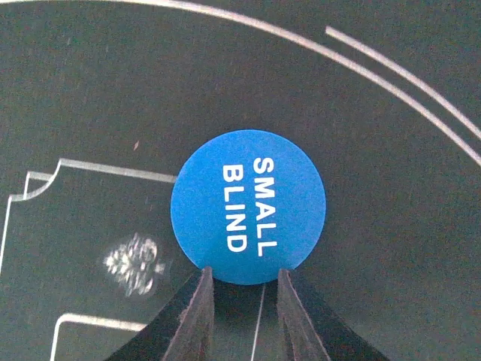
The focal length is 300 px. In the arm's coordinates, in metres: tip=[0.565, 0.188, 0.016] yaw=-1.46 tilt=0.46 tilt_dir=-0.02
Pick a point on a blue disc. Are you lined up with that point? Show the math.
Blue disc: at (248, 207)
Going straight down, the gripper lands at: (246, 283)
Offset right in the picture ~ 0.000 m
Offset up in the picture ~ 0.026 m
Picture right, in the arm's axes = (cos(yaw), sin(yaw)) = (cos(-1.46), sin(-1.46)) = (0.111, -0.994)
Picture up, in the arm's axes = (-sin(yaw), cos(yaw)) = (0.994, 0.111)
Move = offset right * picture right + offset up * picture up = 0.000 * (0.111, -0.994) + 0.026 * (0.994, 0.111) = (0.026, 0.003) m
Goal = tip + move = (0.565, 0.188) + (0.026, 0.003) = (0.591, 0.191) m
Distance to move = sqrt(0.026**2 + 0.003**2) = 0.026 m
Lined up (within 0.02 m)? 0.026 >= 0.02, so no
